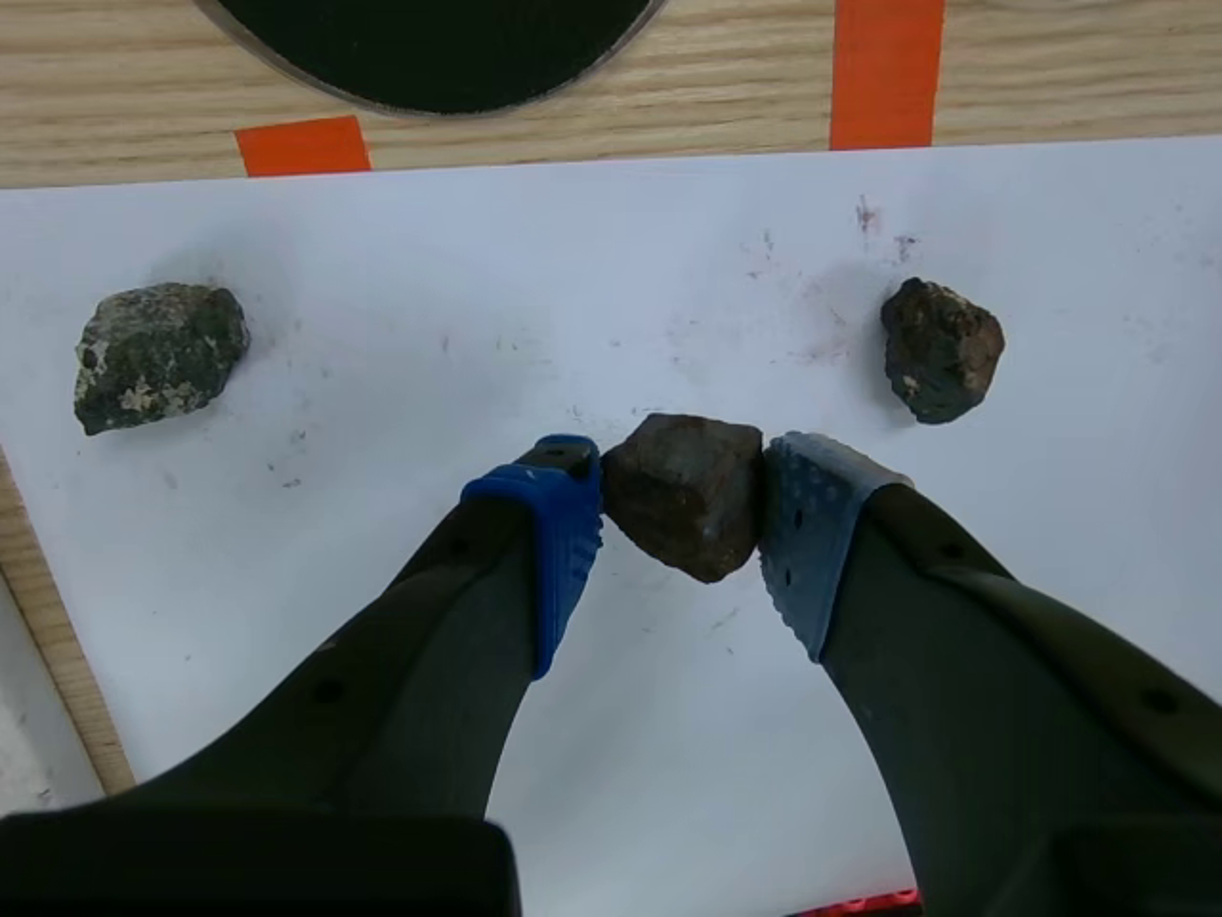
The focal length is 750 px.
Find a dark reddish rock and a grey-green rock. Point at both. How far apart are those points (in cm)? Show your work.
Dark reddish rock: pixel (940, 348), depth ≈ 13.4 cm
Grey-green rock: pixel (159, 356), depth ≈ 11.4 cm
Difference in the image plane ≈ 12.8 cm
Depth difference = 13.4 - 11.4 = 2.0 cm
Straight-line distance = √(difference in the image plane² + depth difference²) = √(12.8² + 2.0²) = 13.0 cm
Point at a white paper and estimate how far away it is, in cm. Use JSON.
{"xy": [480, 251], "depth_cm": 13.4}
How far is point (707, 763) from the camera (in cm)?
19.0
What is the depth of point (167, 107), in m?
0.118
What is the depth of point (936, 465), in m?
0.165
